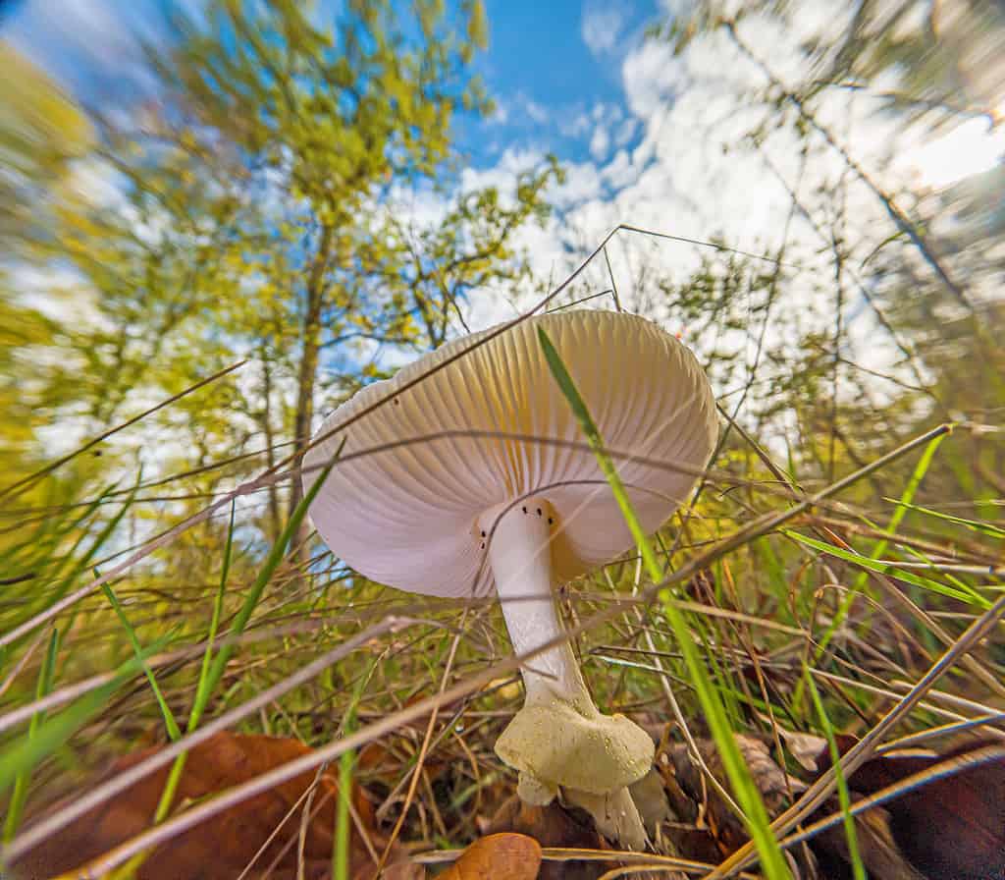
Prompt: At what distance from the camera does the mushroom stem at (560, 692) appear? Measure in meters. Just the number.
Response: 0.110

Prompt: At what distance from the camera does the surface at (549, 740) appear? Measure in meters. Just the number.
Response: 0.099

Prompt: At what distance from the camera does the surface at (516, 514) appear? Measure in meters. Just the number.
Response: 0.132

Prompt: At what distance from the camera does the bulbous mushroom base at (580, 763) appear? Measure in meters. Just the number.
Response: 0.098

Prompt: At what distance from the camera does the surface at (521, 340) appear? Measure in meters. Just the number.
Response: 0.099

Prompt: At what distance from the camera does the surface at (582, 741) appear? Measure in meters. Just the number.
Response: 0.100

